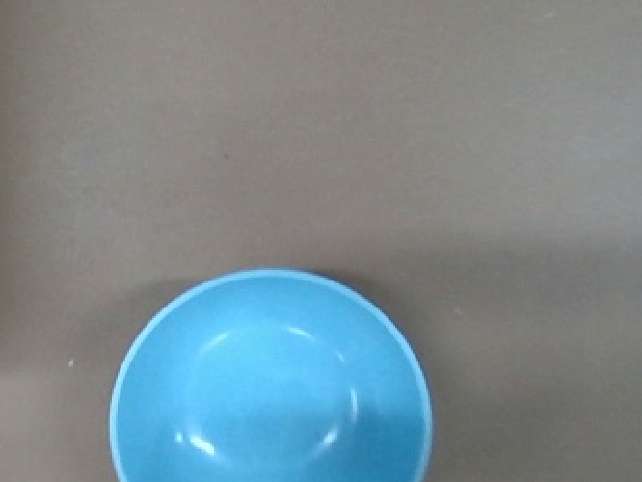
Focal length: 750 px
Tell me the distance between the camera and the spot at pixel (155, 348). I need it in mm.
317

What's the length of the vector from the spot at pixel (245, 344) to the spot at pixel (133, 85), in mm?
132

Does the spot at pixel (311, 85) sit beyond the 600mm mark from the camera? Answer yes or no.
No

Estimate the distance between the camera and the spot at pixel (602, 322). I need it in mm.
381

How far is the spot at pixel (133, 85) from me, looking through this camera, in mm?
353

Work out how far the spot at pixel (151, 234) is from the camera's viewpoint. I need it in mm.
355

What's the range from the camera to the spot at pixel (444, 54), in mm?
371

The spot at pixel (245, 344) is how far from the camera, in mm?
342

